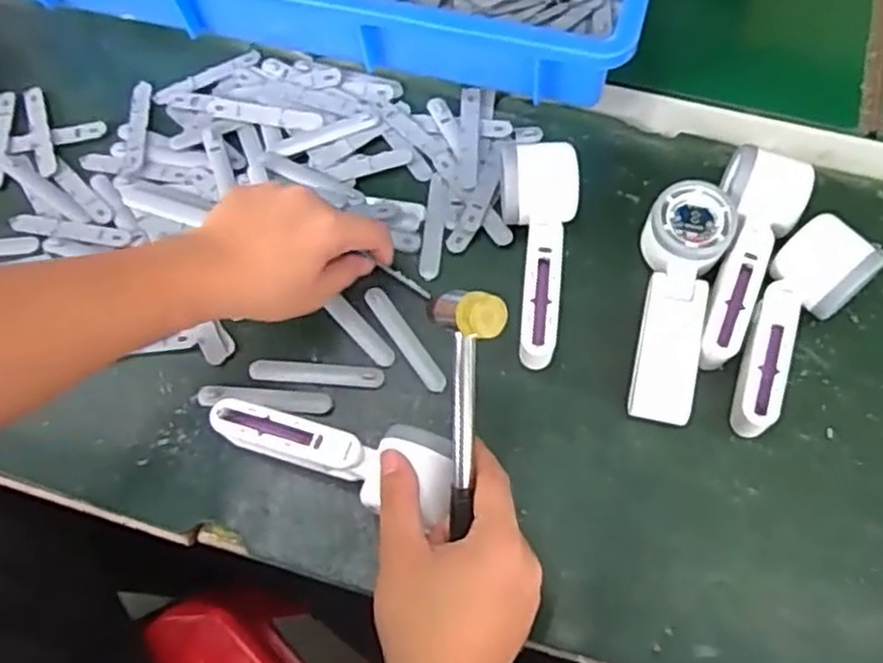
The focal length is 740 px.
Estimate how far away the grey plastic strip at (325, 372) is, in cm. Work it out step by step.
Endpoints: (248, 369), (385, 379)
Physical size ≈ 10.0 cm
Size in pixels = √((385 − 248)² + (379 − 369)²) = 137 px
Depth = focal length × physical size ÷ size in pixels = 740 × 10.0 ÷ 137 = 54.0 cm
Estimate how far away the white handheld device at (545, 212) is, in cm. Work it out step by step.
Endpoints: (539, 142), (539, 369)
Physical size ≈ 16.8 cm
Size in pixels = 369 − 142 = 227 px
Depth = focal length × physical size ÷ size in pixels = 740 × 16.8 ÷ 227 = 54.8 cm
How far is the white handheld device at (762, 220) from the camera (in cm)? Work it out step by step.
Endpoints: (799, 160), (701, 369)
Physical size ≈ 16.7 cm
Size in pixels = √((799 − 701)² + (369 − 160)²) = 231 px
Depth = focal length × physical size ÷ size in pixels = 740 × 16.7 ÷ 231 = 53.5 cm
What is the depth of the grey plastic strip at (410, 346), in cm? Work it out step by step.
Endpoints: (369, 288), (443, 391)
Physical size ≈ 9.5 cm
Size in pixels = √((443 − 369)² + (391 − 288)²) = 127 px
Depth = focal length × physical size ÷ size in pixels = 740 × 9.5 ÷ 127 = 55.4 cm
